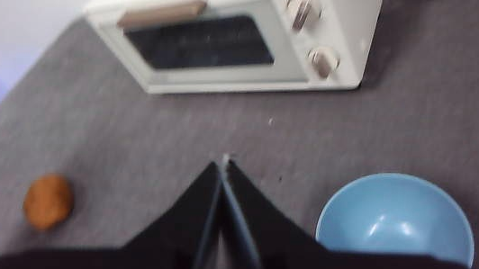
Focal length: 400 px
the blue bowl seen at (393, 219) left-right relation to gripper: Right
the blue bowl seen at (393, 219) forward distance from tips along the tool axis: 196 mm
